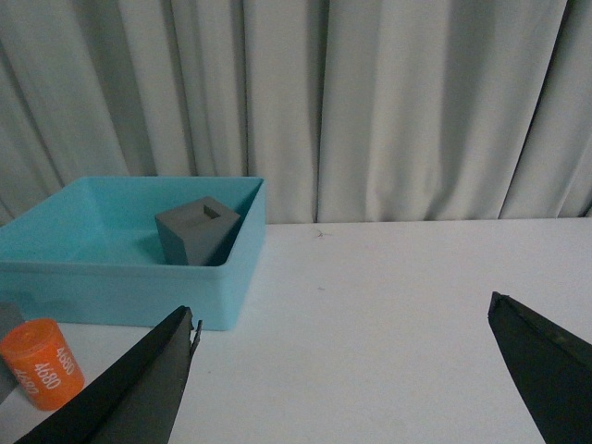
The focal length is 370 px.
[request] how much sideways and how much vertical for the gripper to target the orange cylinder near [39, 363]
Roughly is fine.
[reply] The offset is 0.24 m to the left and 0.20 m down.
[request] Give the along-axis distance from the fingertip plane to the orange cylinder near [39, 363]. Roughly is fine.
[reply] Estimated 0.15 m.
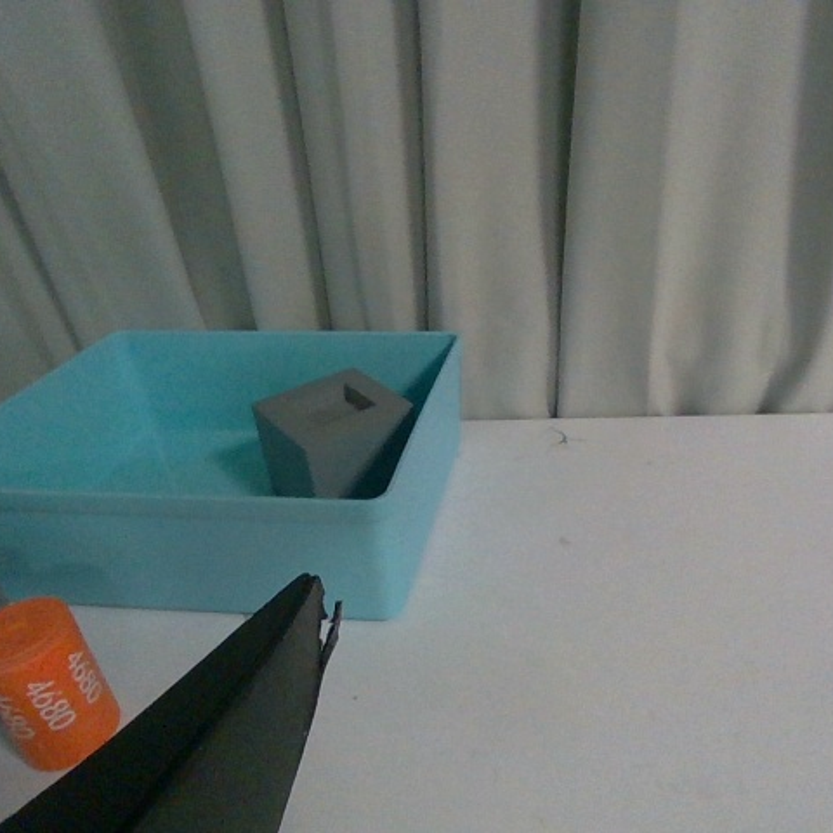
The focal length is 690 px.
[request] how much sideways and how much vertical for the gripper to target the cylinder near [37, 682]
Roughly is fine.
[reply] The offset is 0.24 m to the left and 0.20 m down.
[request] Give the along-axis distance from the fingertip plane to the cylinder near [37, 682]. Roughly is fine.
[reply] Estimated 0.15 m.
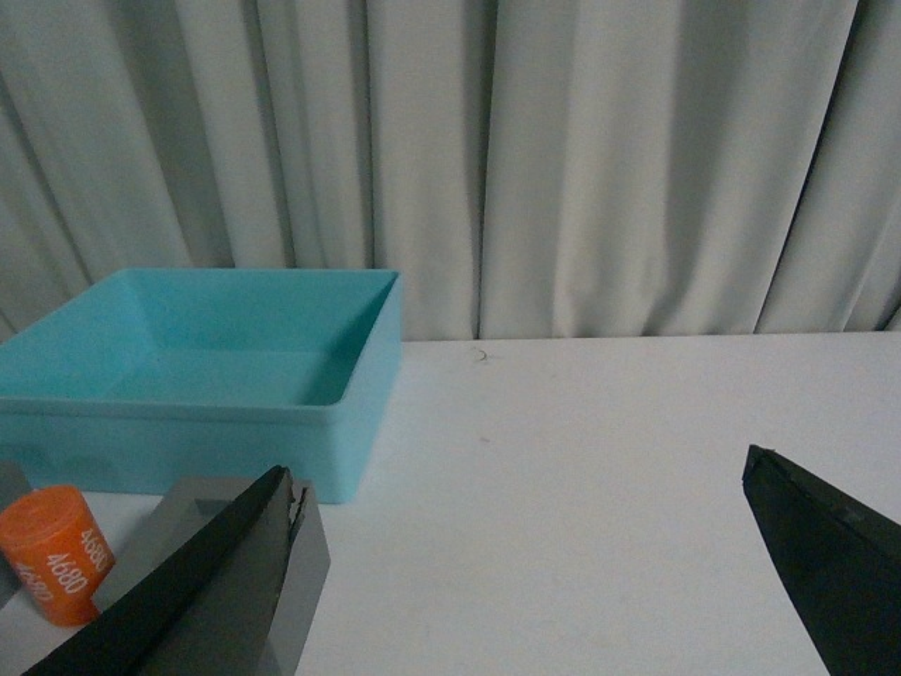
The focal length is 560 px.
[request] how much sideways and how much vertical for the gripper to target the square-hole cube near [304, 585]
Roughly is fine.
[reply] The offset is 0.10 m to the left and 0.24 m down.
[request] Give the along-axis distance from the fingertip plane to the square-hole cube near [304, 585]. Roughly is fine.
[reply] Estimated 0.15 m.
